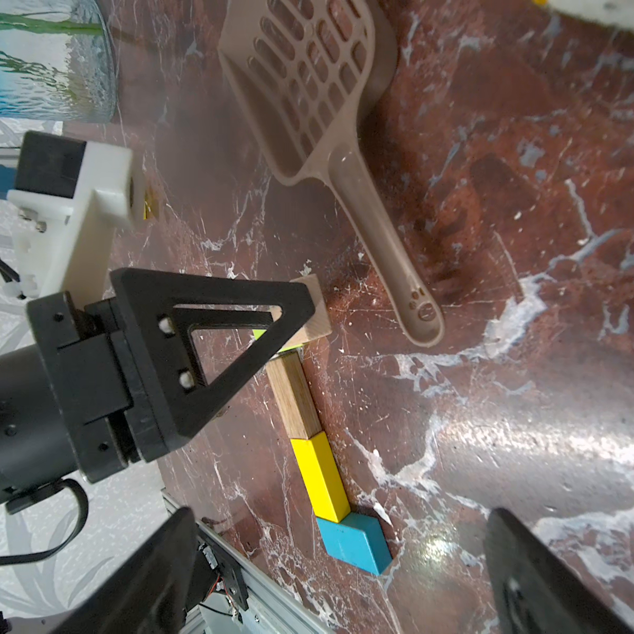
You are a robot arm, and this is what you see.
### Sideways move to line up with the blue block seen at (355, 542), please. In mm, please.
right: 10

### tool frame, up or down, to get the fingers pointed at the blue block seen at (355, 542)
down

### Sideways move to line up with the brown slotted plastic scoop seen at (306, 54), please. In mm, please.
left: 19

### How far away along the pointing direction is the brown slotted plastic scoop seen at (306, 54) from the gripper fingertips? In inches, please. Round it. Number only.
6

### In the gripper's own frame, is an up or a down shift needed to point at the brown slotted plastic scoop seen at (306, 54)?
up

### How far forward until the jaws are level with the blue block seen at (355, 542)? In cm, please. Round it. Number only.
9

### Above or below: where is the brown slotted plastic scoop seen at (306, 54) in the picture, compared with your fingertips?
above

